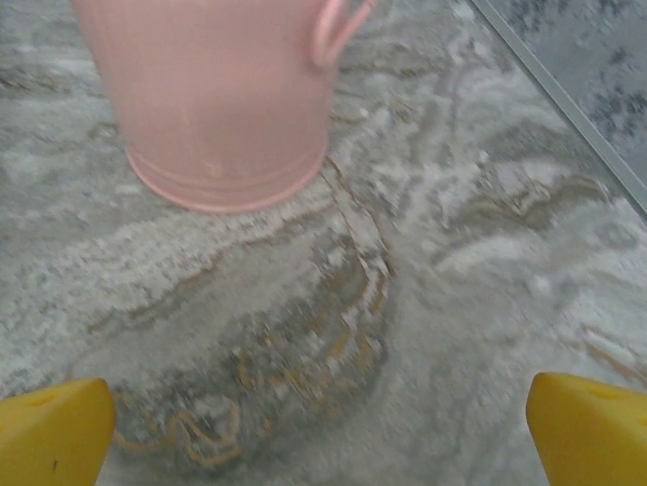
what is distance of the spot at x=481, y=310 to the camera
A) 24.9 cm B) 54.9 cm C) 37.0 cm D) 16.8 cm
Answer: D
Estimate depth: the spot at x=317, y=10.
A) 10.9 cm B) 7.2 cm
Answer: A
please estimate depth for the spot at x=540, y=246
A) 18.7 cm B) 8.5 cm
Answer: A
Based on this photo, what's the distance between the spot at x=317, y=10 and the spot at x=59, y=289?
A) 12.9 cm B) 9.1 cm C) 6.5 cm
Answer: A
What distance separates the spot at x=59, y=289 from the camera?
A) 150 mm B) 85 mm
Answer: A
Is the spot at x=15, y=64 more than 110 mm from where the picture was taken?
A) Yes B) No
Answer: A
